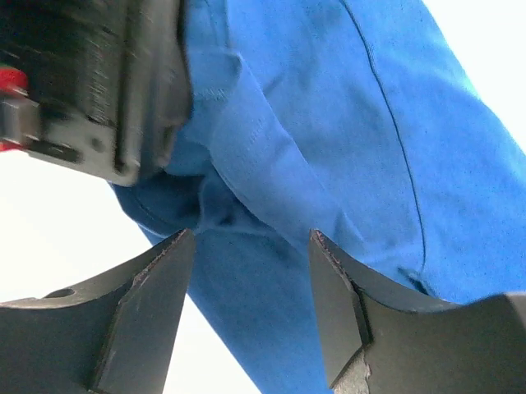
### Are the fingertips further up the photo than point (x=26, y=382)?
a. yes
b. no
a

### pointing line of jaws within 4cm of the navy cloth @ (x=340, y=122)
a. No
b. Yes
a

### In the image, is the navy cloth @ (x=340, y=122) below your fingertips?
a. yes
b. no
b

